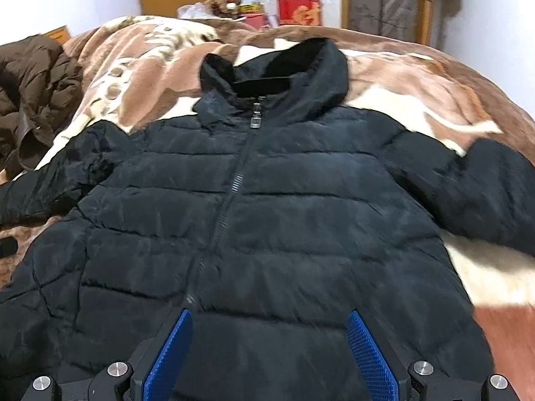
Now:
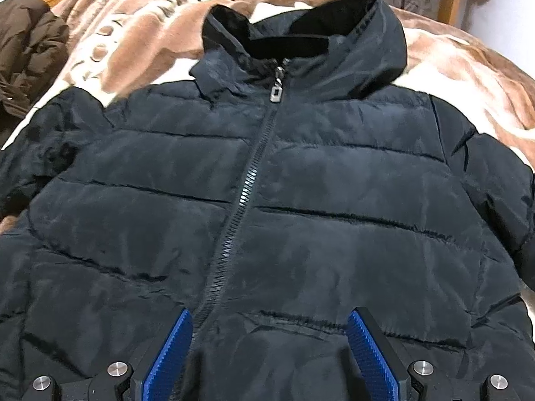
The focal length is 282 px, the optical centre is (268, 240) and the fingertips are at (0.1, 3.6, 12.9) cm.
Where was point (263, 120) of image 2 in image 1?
[246, 140]
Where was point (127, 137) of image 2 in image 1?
[152, 156]
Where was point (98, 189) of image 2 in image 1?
[135, 189]
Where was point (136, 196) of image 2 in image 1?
[164, 192]
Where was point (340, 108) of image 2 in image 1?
[299, 127]
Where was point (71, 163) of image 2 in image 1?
[109, 174]
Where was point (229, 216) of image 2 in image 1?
[226, 199]
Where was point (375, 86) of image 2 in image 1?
[326, 108]
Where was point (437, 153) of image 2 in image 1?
[368, 149]
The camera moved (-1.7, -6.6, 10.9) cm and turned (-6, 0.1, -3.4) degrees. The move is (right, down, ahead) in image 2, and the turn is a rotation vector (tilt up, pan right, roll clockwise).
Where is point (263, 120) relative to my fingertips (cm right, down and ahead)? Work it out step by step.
Same point in image 1: (246, 140)
Lens distortion: too large to triangulate
Estimated depth ≈ 25.9 cm
Right of the camera ≈ -0.5 cm
Down from the camera ≈ -11.9 cm
From the fingertips = (right, down, depth) − fingertips = (-0.5, -11.9, 25.9) − (0.1, 3.6, 12.9) = (-0.6, -15.5, 13.0) cm
Would the fingertips close on that exact spot? no
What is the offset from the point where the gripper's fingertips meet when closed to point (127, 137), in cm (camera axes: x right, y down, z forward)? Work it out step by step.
Same point in image 1: (152, 156)
Lens distortion: too large to triangulate
Estimated depth ≈ 25.3 cm
Right of the camera ≈ -14.7 cm
Down from the camera ≈ -10.8 cm
From the fingertips = (right, down, depth) − fingertips = (-14.7, -10.8, 25.3) − (0.1, 3.6, 12.9) = (-14.8, -14.4, 12.4) cm
Would the fingertips close on that exact spot? no
